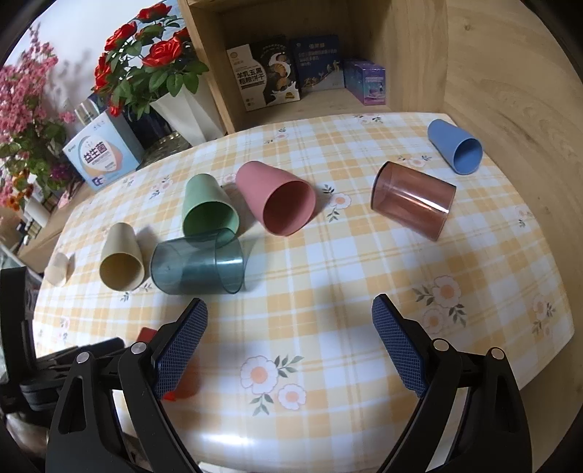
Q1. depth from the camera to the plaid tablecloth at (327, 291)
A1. 22.8 cm

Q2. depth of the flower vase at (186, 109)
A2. 41.2 cm

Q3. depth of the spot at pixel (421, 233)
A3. 23.5 cm

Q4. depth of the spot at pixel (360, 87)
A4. 49.2 cm

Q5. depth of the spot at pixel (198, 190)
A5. 26.6 cm

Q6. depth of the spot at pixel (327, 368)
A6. 18.3 cm

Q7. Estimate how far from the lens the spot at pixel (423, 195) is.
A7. 20.6 cm

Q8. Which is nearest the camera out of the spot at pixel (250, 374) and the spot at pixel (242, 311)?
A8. the spot at pixel (250, 374)

